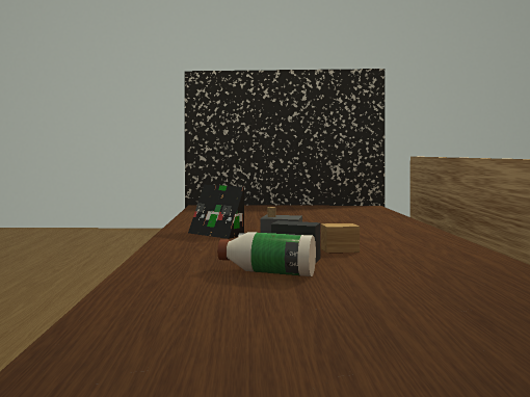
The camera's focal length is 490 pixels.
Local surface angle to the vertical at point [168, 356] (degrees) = 90
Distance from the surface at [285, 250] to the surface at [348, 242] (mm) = 215
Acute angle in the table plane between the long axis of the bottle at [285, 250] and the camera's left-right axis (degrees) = 15
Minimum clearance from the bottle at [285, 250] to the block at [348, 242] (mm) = 134
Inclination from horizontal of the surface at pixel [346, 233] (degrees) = 90
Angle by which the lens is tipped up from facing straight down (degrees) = 85
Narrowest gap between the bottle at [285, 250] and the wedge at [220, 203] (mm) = 235
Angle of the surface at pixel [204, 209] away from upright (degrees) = 27
